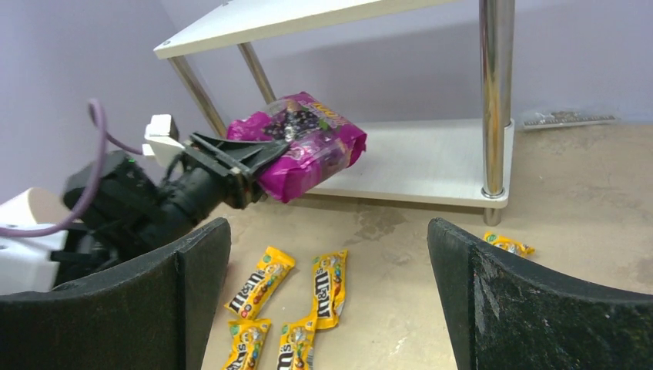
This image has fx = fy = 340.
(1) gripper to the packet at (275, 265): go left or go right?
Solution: left
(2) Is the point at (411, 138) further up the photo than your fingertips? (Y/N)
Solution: Y
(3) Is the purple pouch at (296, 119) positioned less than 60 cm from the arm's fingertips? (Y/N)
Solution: Y
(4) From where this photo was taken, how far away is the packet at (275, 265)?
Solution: about 56.1 cm
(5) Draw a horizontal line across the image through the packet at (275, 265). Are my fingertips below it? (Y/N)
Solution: N
